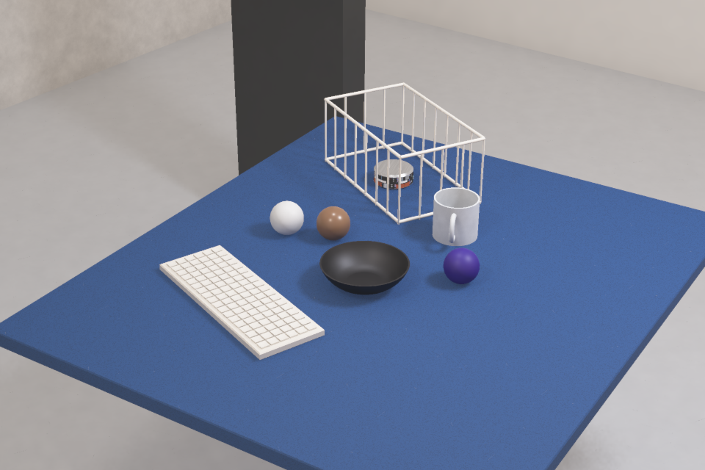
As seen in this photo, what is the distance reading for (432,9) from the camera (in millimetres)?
5656

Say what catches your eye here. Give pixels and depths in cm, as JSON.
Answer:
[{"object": "mug", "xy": [455, 217], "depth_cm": 230.0}]

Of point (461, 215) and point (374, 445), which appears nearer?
point (374, 445)

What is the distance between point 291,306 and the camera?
2119 mm

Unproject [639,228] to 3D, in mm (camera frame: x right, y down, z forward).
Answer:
(573, -12, 2410)

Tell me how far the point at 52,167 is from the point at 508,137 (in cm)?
169.3

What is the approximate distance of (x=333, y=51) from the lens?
3.48 meters

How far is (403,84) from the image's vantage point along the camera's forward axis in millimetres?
2677

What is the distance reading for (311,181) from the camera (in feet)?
8.48

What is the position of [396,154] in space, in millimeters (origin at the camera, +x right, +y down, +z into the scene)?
(85, -157, 2357)

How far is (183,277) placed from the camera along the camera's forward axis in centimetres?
220.4

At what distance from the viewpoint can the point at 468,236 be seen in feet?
7.68

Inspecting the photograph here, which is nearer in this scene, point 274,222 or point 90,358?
point 90,358

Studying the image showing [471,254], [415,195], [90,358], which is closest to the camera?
[90,358]

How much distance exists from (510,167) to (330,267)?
0.61 metres

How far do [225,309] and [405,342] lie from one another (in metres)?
0.32

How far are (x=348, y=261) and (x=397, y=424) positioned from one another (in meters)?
0.48

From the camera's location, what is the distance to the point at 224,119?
471.3 cm
